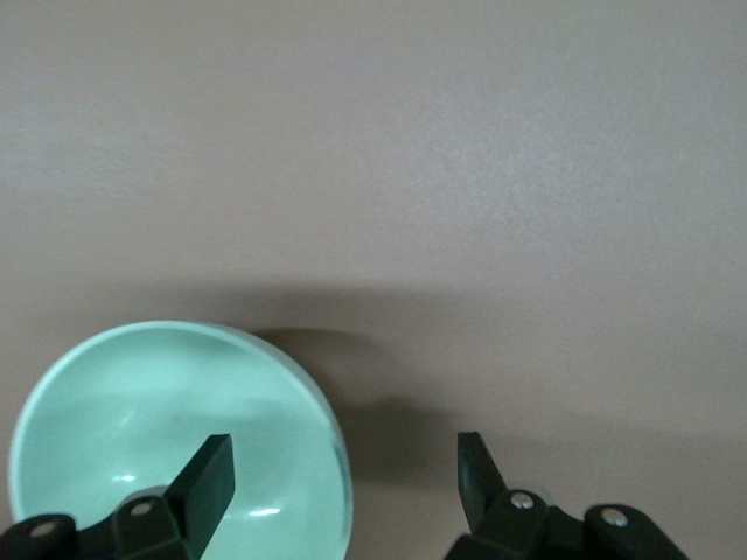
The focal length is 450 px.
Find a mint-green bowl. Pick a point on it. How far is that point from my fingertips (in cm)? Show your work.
Where the fingertips would meet: pixel (346, 446), depth ≈ 16.4 cm
Mint-green bowl: pixel (120, 413), depth ≈ 21.0 cm
Ahead = object depth - fingertip depth = 21.0 - 16.4 = 4.6 cm
Right of the fingertips ≈ -10.9 cm
Down from the fingertips ≈ 0.2 cm
Total distance = sqrt(ahead^2 + right^2 + down^2) = sqrt(4.6^2 + (-10.9)^2 + 0.2^2) = 11.8 cm
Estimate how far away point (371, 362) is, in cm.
21.0
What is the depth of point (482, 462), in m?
0.130
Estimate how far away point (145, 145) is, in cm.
20.9
